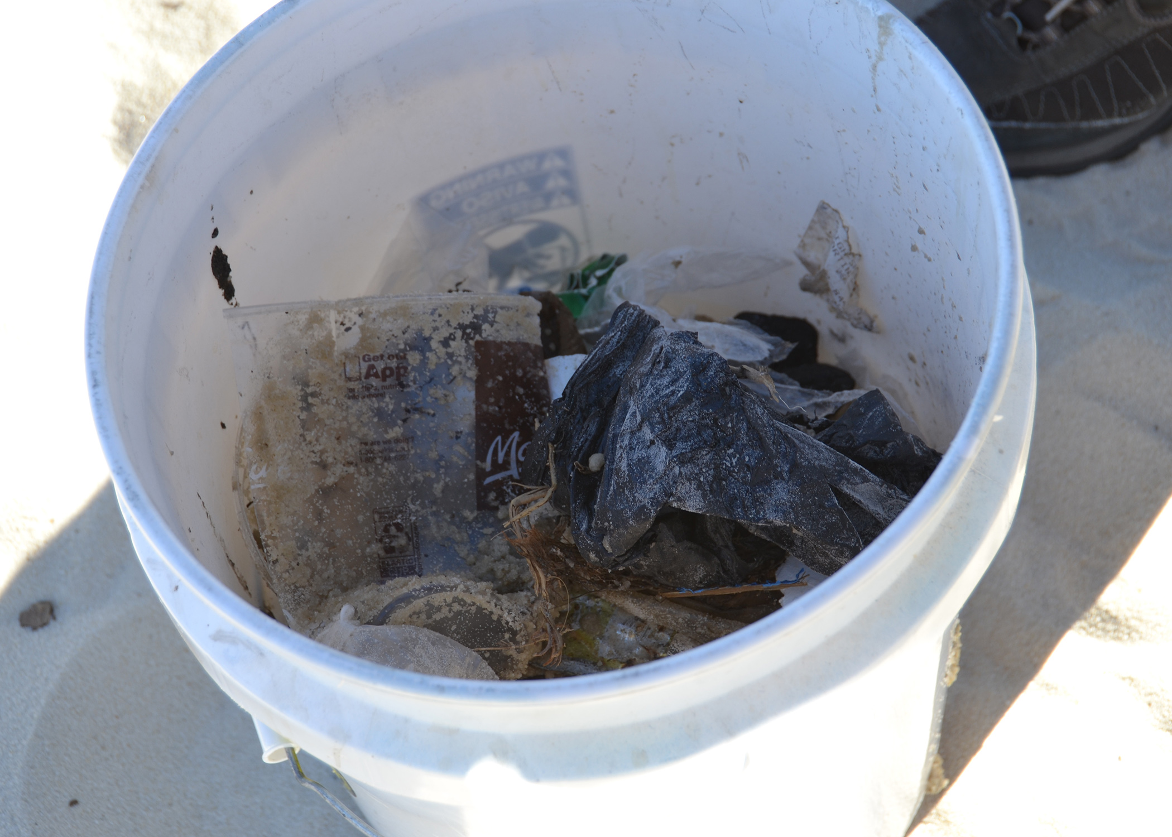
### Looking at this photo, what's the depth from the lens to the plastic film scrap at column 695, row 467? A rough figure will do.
384mm.

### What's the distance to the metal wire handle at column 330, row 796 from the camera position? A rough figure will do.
417mm.

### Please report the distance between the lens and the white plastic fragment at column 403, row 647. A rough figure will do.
385mm.

